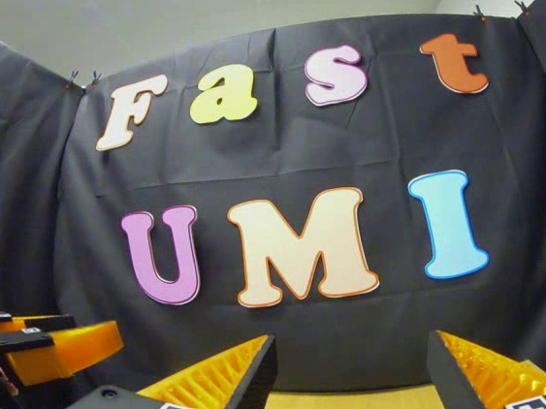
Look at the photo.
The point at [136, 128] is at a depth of 0.945 meters.
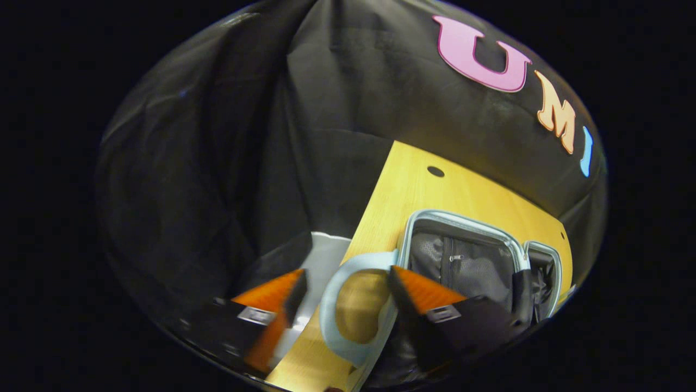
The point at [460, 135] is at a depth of 0.429 meters.
